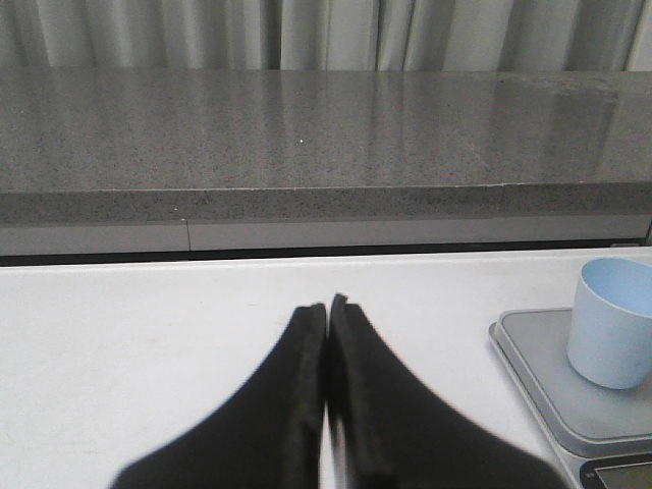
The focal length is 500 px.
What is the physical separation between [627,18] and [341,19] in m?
0.644

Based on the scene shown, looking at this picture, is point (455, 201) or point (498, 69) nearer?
point (455, 201)

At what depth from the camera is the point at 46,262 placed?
1.949 ft

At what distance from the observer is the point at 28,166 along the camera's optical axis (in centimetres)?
60.1

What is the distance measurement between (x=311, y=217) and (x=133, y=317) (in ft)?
0.720

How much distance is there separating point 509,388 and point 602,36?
3.400 feet

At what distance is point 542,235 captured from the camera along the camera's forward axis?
646 mm

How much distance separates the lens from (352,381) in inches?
3.32

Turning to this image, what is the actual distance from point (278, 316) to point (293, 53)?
29.46 inches

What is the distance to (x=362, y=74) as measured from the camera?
3.527 feet

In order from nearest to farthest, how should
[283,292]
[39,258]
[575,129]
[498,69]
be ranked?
1. [283,292]
2. [39,258]
3. [575,129]
4. [498,69]

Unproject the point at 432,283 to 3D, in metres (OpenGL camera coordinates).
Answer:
(0.122, -0.071, -0.576)

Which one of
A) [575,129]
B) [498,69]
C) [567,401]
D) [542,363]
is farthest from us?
[498,69]

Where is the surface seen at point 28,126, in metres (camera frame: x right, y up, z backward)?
(-0.429, 0.137, -0.723)

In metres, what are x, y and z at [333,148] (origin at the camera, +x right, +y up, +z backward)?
(0.009, 0.100, -0.679)

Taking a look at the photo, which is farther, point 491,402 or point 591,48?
point 591,48

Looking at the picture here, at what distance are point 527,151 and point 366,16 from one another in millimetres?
544

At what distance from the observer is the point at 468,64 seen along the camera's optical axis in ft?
3.833

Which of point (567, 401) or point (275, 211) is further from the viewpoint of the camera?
point (275, 211)

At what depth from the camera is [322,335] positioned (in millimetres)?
107

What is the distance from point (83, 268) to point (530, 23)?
1.079 meters

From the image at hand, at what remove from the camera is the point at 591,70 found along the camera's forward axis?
117.3 centimetres

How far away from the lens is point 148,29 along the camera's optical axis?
106.8 centimetres
